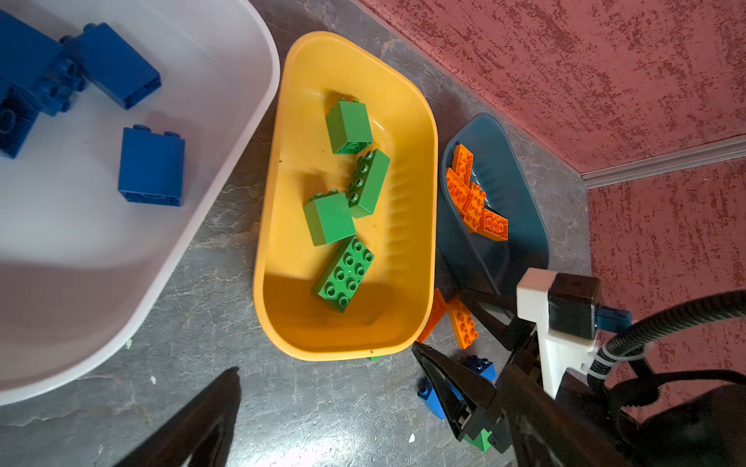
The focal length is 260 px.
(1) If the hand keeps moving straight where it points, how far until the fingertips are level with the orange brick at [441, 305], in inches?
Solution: 7.9 inches
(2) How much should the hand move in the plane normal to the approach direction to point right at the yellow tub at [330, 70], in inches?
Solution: Left 1.3 inches / up 4.1 inches
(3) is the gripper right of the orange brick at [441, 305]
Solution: No
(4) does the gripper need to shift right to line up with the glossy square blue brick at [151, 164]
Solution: No
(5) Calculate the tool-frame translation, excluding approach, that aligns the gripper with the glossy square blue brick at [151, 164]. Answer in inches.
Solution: Left 5.5 inches / up 1.9 inches
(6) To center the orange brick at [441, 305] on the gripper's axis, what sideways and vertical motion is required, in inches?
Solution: Right 3.7 inches / down 5.6 inches
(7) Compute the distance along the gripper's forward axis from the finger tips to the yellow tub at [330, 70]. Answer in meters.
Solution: 0.223 meters
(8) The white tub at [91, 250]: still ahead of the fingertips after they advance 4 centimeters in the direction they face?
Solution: Yes
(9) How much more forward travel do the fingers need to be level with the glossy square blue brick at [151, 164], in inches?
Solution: 4.3 inches
